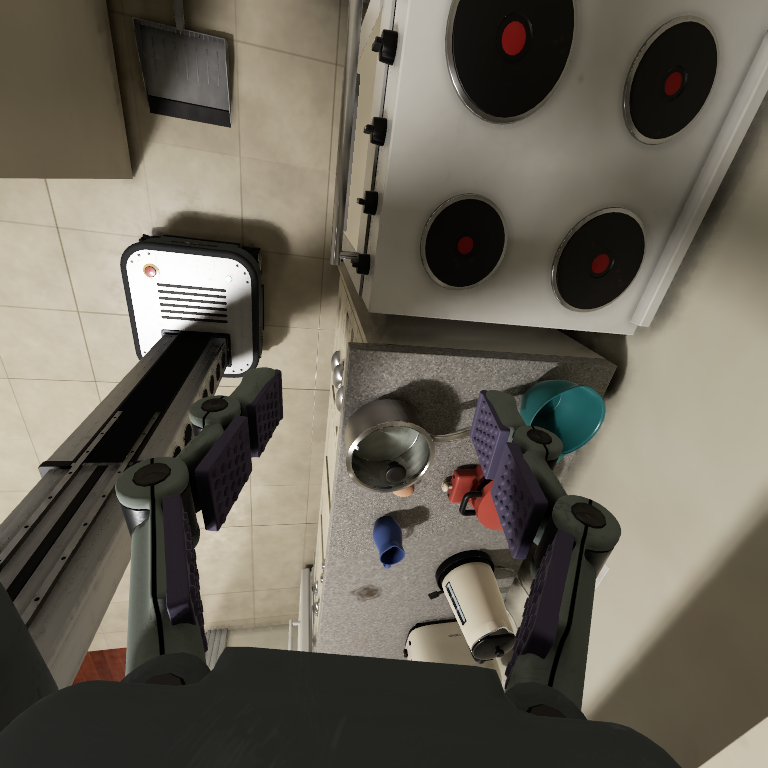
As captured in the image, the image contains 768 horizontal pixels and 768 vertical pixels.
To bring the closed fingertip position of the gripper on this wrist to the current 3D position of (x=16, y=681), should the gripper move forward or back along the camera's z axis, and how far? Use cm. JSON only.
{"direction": "forward", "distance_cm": 16.7}

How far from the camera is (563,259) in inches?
26.84

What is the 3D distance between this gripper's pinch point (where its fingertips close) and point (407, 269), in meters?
0.553

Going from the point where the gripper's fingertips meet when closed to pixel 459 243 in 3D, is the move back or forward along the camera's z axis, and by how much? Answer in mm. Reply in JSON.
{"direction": "forward", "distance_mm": 496}

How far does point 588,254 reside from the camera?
2.250ft

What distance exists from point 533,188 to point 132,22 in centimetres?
130.5

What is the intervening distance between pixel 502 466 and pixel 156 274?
135.9 centimetres

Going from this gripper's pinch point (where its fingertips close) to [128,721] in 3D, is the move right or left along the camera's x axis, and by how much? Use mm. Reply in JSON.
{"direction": "left", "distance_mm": 24}

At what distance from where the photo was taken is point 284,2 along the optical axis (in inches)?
43.56

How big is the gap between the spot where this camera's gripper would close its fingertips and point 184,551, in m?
0.080

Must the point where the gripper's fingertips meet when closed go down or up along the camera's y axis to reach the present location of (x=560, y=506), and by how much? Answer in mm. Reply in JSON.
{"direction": "down", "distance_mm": 17}

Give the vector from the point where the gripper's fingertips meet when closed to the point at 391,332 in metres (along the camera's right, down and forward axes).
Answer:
(0.019, -0.129, 0.682)

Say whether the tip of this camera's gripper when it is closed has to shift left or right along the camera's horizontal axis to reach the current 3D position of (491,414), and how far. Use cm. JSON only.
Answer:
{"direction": "right", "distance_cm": 4.1}

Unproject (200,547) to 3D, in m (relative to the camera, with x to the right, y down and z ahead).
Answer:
(-1.061, 0.945, 2.118)

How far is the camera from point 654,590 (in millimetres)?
767

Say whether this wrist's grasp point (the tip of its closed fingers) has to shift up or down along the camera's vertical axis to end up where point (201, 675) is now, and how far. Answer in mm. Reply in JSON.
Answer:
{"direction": "down", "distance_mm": 29}

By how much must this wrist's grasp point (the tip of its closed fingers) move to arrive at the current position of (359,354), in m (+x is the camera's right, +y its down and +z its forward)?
(-0.045, -0.070, 0.572)

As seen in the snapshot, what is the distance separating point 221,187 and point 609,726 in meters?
1.580

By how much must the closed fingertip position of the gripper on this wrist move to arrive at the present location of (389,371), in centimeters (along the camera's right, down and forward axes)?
(1.3, -3.8, 60.2)

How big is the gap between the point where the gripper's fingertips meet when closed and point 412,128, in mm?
569
